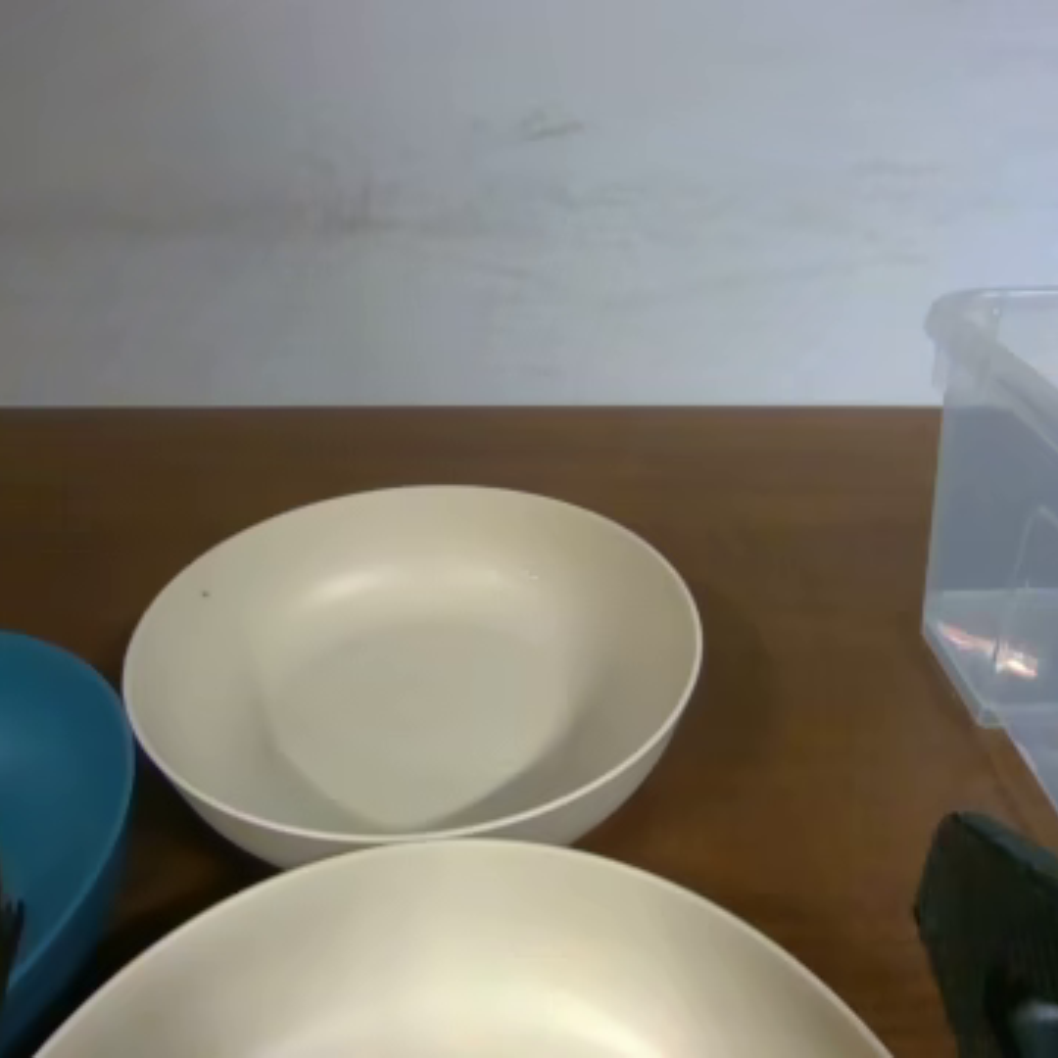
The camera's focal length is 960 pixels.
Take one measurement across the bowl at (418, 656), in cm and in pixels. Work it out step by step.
True size ~ 19.2 cm
Edge pixels: (124, 695), (701, 647)
Size in pixels = sqrt((701 - 124)**2 + (695 - 647)**2) = 579 px
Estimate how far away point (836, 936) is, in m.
0.279
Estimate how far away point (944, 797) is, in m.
0.323
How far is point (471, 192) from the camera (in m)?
0.567
